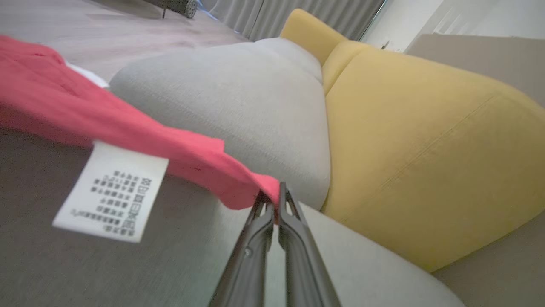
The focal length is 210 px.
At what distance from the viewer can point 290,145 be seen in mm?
489

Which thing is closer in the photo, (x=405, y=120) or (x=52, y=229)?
(x=52, y=229)

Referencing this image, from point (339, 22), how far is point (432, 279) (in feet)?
10.485

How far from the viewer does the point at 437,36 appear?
1.081 meters

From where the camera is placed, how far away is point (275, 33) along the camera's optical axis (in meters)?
3.024

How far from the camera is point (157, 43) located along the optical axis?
1444 mm

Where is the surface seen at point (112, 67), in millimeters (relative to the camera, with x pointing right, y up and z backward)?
(-781, 419, -1010)

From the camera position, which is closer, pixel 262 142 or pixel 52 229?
pixel 52 229

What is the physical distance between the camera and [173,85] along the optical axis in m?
0.447

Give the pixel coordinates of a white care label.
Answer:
(110, 191)

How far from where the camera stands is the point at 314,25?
2140 millimetres

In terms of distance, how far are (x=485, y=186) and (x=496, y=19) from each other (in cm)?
137.8

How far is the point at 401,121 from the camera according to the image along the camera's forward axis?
1.388 feet

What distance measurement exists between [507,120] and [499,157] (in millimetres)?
54

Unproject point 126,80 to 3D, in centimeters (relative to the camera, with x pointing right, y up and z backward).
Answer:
(-30.0, 14.8, -42.8)

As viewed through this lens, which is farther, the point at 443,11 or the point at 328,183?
the point at 443,11

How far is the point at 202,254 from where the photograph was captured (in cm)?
18.2

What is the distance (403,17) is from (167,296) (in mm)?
2229
